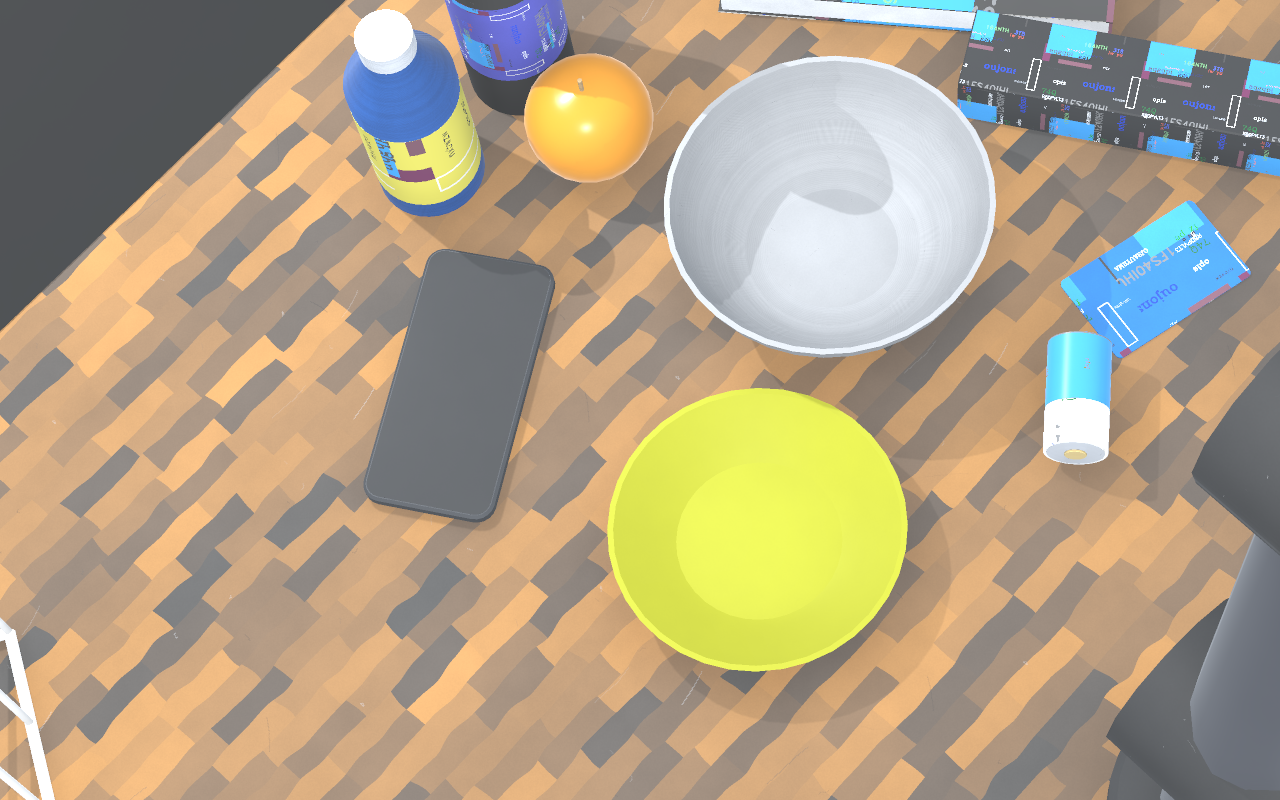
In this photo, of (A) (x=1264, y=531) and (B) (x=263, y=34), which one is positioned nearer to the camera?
(A) (x=1264, y=531)

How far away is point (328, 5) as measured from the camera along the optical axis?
2109mm

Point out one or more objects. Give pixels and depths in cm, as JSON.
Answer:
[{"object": "bottle", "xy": [412, 116], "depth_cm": 144.5}, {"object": "battery", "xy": [1077, 398], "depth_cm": 143.0}]

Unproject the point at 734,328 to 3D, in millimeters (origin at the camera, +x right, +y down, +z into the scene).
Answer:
(48, -36, 1435)

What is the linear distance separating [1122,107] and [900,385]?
0.616 ft

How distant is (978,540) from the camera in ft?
4.73

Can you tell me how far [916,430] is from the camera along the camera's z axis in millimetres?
1468

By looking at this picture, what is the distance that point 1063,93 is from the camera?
4.891 feet

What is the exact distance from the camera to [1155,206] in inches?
59.16

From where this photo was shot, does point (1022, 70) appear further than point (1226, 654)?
Yes

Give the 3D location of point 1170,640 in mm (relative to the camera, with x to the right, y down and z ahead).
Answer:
(266, 120, 1412)

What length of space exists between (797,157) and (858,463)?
0.597ft

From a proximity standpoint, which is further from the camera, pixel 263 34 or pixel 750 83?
pixel 263 34

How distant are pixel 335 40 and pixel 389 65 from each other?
18.4 centimetres

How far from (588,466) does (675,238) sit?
0.420 ft

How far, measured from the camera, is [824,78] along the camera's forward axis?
1.50m

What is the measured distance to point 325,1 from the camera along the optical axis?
210.2 cm

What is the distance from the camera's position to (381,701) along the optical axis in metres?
1.44
